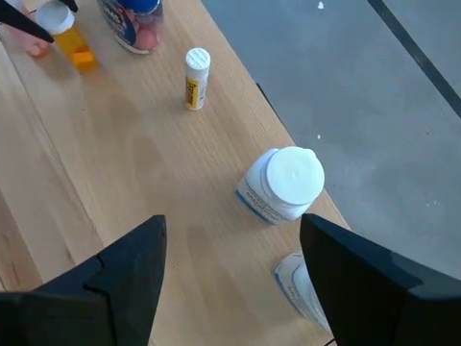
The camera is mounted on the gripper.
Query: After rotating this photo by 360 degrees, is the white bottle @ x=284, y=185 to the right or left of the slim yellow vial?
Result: right
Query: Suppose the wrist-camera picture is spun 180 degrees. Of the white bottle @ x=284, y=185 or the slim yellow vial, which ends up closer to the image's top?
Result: the white bottle
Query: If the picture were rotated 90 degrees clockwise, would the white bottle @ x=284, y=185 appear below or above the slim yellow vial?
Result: below
